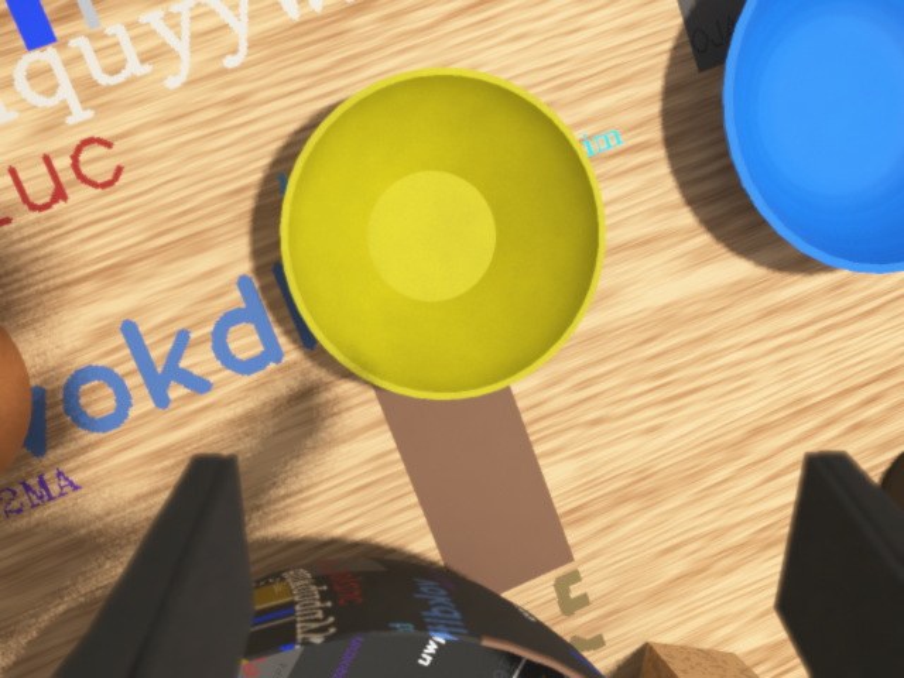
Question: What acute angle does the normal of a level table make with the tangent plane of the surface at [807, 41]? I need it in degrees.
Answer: 90 degrees

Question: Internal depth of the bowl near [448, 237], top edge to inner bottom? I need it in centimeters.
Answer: 3.0cm

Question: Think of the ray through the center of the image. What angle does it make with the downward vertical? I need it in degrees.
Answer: 13 degrees

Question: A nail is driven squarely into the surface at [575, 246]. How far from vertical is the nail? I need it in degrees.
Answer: 55 degrees

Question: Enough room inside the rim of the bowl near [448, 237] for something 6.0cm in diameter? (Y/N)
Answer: Y

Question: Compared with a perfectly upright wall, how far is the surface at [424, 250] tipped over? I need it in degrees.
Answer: 90 degrees

